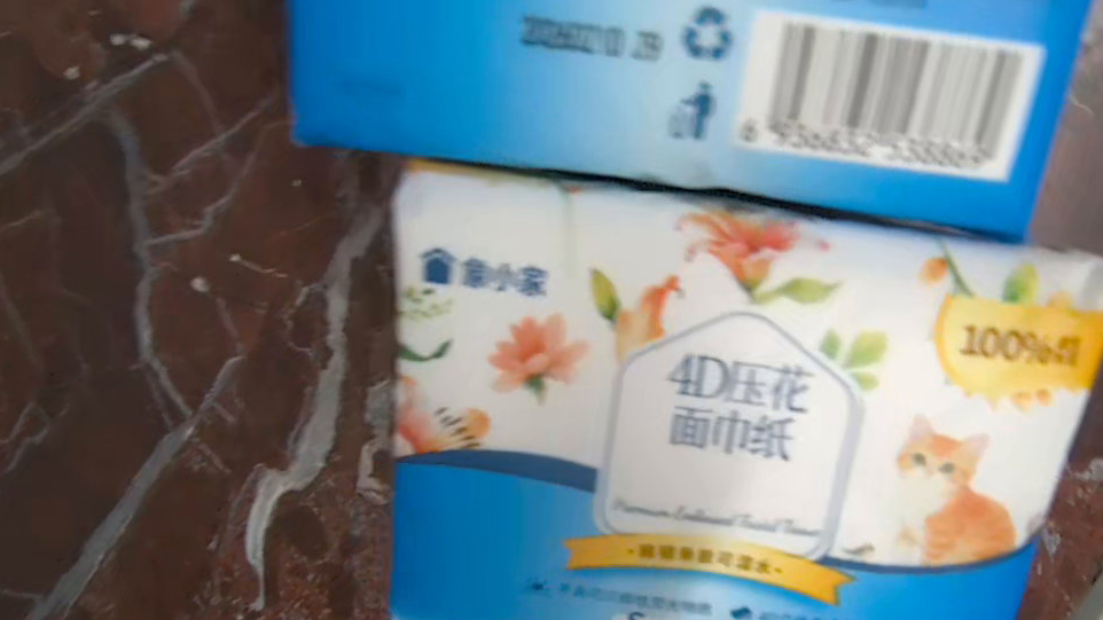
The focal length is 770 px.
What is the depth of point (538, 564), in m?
0.15
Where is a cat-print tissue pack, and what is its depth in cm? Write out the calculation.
Location: (738, 420)
Edge pixels: (395, 388), (1055, 485)
Apparent size = √((1055 − 395)² + (485 − 388)²) = 667 px
Actual size ≈ 12.4 cm
Distance from the camera = focal length × actual size ÷ apparent size = 770 × 12.4 ÷ 667 = 14.3 cm
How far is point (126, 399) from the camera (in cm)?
22.6
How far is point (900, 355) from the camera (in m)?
0.14
